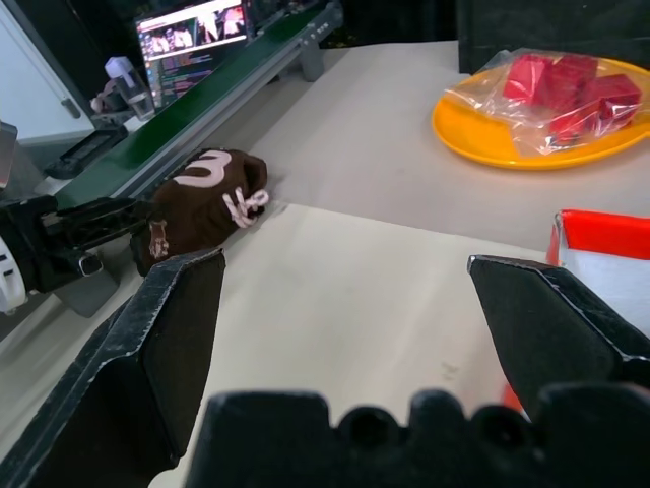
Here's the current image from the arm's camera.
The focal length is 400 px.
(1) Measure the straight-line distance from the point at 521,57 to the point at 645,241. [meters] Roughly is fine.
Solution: 0.25 m.
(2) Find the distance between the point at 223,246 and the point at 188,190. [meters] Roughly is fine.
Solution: 0.06 m.
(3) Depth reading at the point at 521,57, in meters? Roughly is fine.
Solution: 0.37 m.
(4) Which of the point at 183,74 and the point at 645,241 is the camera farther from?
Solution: The point at 183,74.
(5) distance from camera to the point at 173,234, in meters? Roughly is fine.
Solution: 0.34 m.
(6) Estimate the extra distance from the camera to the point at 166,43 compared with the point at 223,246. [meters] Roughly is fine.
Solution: 0.42 m.
